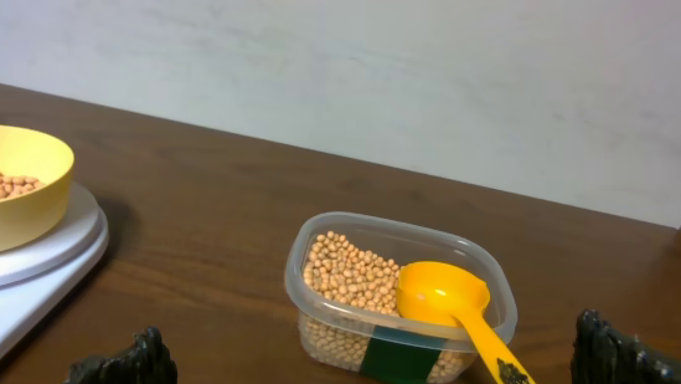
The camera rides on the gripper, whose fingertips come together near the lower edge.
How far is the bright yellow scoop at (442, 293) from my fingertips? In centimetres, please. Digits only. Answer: 19.9
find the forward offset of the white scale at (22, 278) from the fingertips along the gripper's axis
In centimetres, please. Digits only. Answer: 15.2
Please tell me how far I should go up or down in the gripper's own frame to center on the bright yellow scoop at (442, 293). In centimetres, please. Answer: 9.4 down
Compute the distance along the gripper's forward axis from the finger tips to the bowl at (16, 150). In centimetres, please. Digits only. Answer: 22.8
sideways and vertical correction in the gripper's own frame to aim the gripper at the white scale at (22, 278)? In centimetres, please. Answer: 22.7 to the left; 7.4 down
